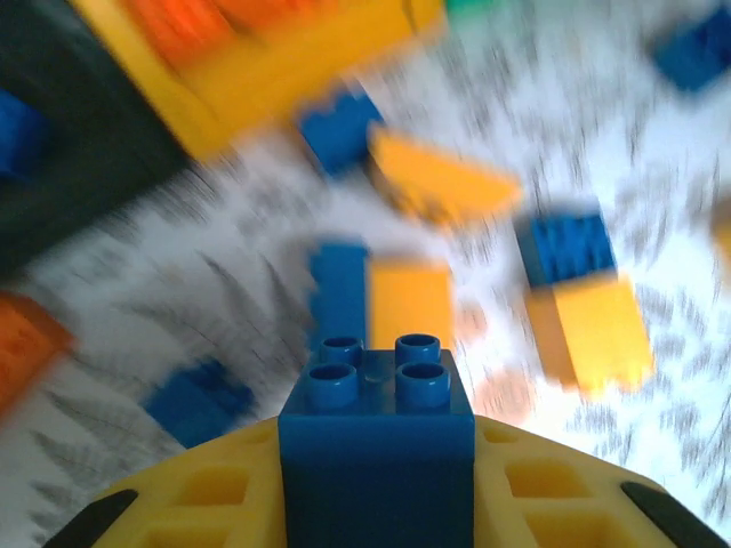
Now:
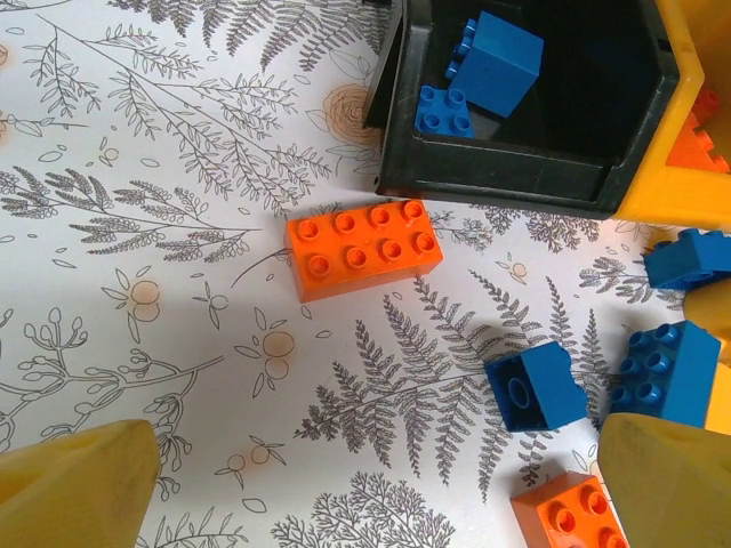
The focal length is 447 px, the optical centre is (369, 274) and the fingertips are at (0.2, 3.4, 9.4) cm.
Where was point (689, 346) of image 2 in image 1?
[332, 272]
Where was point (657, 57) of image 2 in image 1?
out of view
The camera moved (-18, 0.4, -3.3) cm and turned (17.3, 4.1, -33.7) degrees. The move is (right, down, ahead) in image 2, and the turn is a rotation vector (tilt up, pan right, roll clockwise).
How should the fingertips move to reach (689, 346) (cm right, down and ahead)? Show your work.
Match in image 1: (332, 272)
Lens distortion: small
With the camera's turn undone = (332, 272) rotated by (-17.3, -4.1, 33.7) degrees = (267, 372)
Parallax in x = 267 − 689 = -422 px
Pixels from centre = 267 − 369 = -102 px
Depth = (focal length × move right − pixels from centre × move ahead) ÷ parallax = (447 × (-18) − (-102) × (-3.3)) ÷ (-422) = (-8046 − 336.6) ÷ (-422) = -8382.6 ÷ (-422) = 19.9 cm
Right of the camera ≈ 14.5 cm
Down from the camera ≈ 3.2 cm
Offset = (right, down, depth) − fingertips = (14.5, 3.2, 19.9) − (0.2, 3.4, 9.4) = (14.3, -0.2, 10.5) cm
Between the fingers? no
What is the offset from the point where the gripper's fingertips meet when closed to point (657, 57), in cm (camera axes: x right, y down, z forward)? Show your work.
Match in image 1: out of view, so can't triangulate
Depth by eye ≈ 18.6 cm
Right of the camera ≈ 12.2 cm
Down from the camera ≈ -9.2 cm
Offset = (right, down, depth) − fingertips = (12.2, -9.2, 18.6) − (0.2, 3.4, 9.4) = (12.0, -12.6, 9.2) cm
Between the fingers? no
